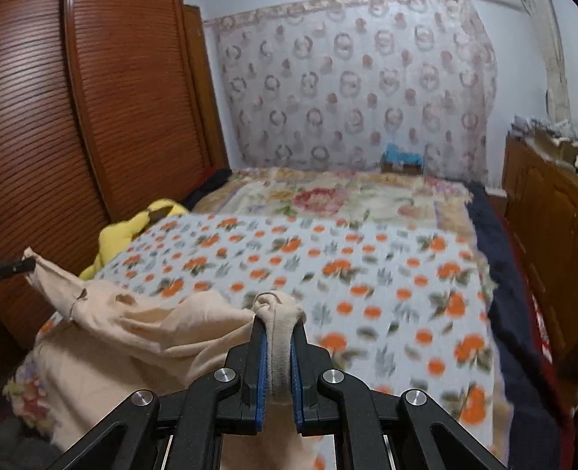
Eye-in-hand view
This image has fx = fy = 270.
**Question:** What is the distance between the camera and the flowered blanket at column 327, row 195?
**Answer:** 1.33 m

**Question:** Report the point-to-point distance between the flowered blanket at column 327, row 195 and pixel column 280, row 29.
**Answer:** 1.59 m

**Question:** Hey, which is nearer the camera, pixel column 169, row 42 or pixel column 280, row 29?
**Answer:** pixel column 169, row 42

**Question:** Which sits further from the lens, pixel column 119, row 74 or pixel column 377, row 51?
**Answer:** pixel column 377, row 51

